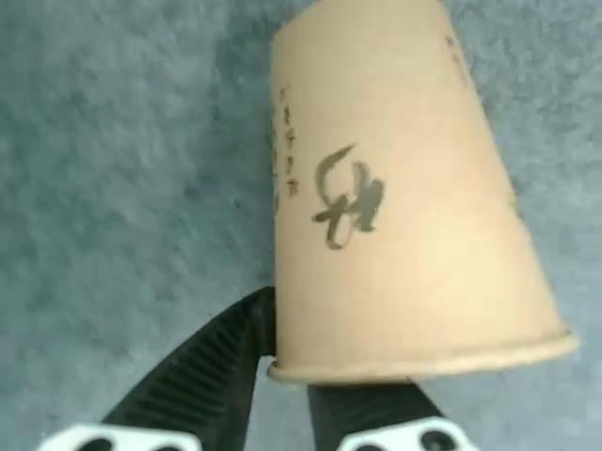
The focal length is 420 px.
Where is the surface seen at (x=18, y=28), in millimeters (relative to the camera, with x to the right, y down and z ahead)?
(-107, -72, 154)

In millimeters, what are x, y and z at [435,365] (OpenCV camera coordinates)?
(23, 26, 80)

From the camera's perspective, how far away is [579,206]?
169 mm

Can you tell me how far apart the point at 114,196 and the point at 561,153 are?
0.172 m

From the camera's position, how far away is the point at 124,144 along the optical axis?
0.156m

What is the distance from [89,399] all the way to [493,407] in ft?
0.497

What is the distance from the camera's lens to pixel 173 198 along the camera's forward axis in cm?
15.7

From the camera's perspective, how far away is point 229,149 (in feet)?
0.520

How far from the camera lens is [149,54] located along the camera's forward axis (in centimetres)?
15.7

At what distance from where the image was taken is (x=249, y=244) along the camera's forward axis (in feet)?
0.520

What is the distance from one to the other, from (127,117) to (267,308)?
0.092 metres

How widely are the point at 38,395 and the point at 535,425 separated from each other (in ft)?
0.617

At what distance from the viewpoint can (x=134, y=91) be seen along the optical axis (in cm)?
15.6

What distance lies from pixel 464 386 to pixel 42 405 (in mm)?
156

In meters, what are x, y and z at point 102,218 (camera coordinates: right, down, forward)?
(-0.076, -0.003, 0.155)

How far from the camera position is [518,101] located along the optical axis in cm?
16.7

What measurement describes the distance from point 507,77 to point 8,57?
18.7cm

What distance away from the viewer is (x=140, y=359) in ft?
0.509
